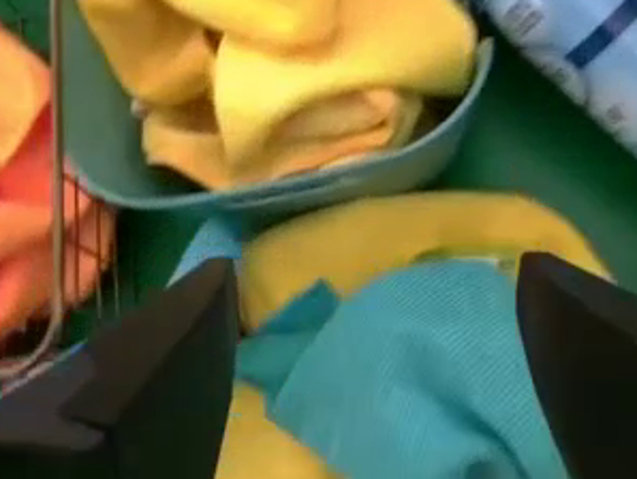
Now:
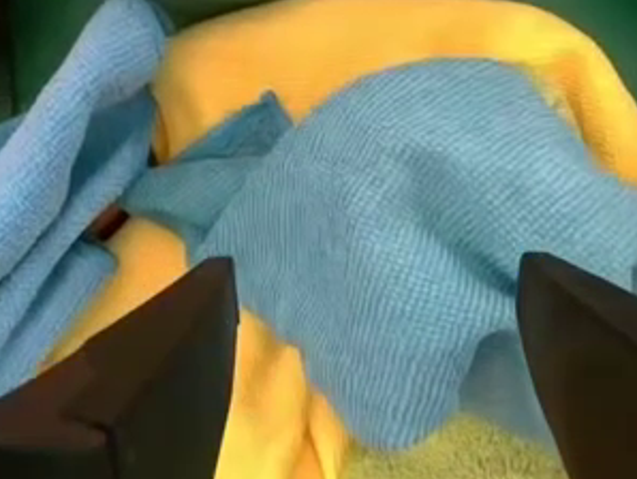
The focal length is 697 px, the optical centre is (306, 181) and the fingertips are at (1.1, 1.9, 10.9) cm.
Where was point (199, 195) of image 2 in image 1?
[273, 361]
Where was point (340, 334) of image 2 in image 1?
[374, 464]
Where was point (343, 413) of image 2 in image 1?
out of view
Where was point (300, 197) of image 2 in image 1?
[343, 360]
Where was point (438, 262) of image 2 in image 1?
[436, 407]
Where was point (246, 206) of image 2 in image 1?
[306, 368]
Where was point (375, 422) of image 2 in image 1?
out of view
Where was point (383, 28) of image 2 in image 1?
[403, 225]
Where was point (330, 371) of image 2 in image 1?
out of view
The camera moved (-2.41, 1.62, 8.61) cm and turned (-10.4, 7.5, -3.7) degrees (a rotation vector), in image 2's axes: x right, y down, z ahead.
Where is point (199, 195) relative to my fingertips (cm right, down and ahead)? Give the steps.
Same point in image 1: (273, 361)
Lens distortion: small
Without the rotation = (273, 361) rotated by (10.4, -7.5, 3.7) degrees = (175, 227)
Parallax in y = 227 - 195 = 32 px
Pixels from centre = 227 - 181 = 46 px
Depth = (focal length × move down - pixels from centre × move ahead) / parallax = (697 × 1.62 - 46 × 8.61) / 32 = (1129.14 - 396.06) / 32 = 733.08 / 32 = 22.9 cm
Right of the camera = (x - centre x) × depth / focal length = (199 - 306) × 22.9 / 697 = -3.5 cm
Down from the camera = (y - centre y) × depth / focal length = (195 - 181) × 22.9 / 697 = 0.5 cm
Offset = (right, down, depth) - fingertips = (-3.5, 0.5, 22.9) - (1.1, 1.9, 10.9) = (-4.6, -1.4, 12.0) cm
Would closing now pinch that exact spot? no
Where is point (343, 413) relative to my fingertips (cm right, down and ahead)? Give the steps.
Same point in image 1: out of view, so can't triangulate
Depth ≈ 17.6 cm
Right of the camera = (x - centre x) × depth / focal length = (343 - 306) × 17.6 / 697 = 0.9 cm
Down from the camera = (y - centre y) × depth / focal length = (413 - 181) × 17.6 / 697 = 5.9 cm
Offset = (right, down, depth) - fingertips = (0.9, 5.9, 17.6) - (1.1, 1.9, 10.9) = (-0.2, 4.0, 6.7) cm
Would closing now pinch that exact spot? no
